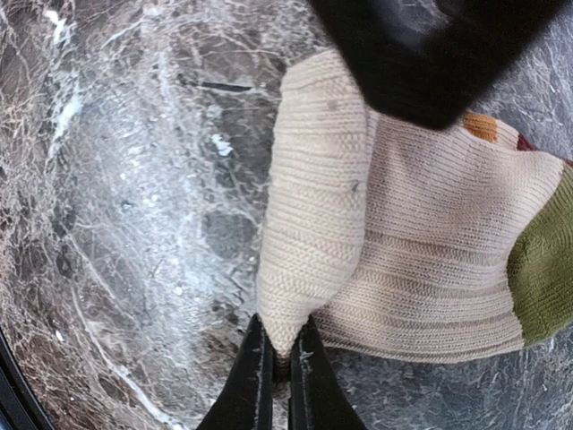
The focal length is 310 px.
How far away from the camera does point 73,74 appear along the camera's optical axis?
0.095 m

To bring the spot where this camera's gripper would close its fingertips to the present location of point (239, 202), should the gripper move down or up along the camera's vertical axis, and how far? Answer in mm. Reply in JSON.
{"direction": "up", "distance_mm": 34}

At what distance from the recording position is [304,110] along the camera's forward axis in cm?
6.6

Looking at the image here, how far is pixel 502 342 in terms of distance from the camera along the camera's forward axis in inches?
3.38

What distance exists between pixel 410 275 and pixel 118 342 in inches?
4.21

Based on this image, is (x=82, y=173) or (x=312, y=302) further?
(x=82, y=173)

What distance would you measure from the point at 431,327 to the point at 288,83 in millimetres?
82

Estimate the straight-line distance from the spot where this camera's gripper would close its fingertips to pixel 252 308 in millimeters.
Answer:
22

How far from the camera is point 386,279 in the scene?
0.084 metres

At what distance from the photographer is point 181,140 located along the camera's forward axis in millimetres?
97

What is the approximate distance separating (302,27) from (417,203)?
0.072 meters

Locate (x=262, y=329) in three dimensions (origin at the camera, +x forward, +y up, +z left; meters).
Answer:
(0.068, -0.026, 0.003)

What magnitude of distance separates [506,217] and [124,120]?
0.137 metres

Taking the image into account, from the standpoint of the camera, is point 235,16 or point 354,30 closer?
point 354,30

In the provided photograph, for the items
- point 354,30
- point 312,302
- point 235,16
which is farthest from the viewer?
point 235,16

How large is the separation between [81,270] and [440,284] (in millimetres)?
126

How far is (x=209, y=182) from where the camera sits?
3.85 inches

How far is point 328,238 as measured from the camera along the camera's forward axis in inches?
2.61

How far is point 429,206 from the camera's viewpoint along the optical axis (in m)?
0.085

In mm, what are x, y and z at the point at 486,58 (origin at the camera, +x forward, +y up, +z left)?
(27, 19, -25)

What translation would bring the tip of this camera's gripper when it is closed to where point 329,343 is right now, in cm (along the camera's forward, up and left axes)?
(1.0, -1.1, -1.5)

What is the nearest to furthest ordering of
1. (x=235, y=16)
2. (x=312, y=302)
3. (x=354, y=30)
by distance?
(x=354, y=30) < (x=312, y=302) < (x=235, y=16)

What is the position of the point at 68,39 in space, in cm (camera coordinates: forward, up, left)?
(9.3, 7.4, 8.8)

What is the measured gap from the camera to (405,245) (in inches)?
3.33

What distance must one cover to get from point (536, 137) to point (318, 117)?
110 millimetres

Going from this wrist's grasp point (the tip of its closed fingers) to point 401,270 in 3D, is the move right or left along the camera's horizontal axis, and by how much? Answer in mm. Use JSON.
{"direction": "right", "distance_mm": 35}
